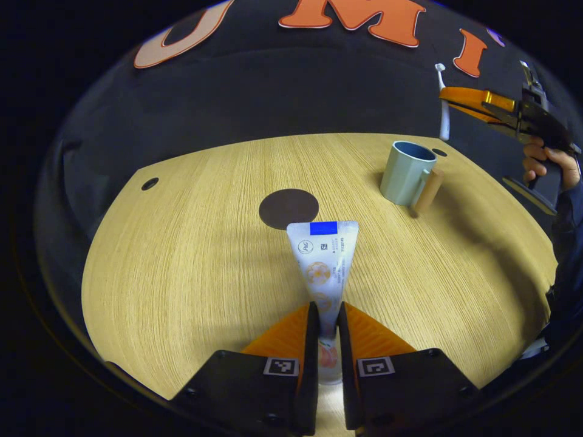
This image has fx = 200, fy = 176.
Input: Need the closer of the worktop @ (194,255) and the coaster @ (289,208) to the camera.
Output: The worktop, I think.
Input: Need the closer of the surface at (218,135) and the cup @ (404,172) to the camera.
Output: The cup @ (404,172), I think.
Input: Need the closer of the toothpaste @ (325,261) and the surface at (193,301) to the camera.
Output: The toothpaste @ (325,261), I think.
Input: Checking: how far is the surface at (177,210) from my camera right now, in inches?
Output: About 14.9 inches from the camera.
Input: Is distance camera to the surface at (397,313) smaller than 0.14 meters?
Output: No
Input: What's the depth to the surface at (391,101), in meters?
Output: 0.429 meters.
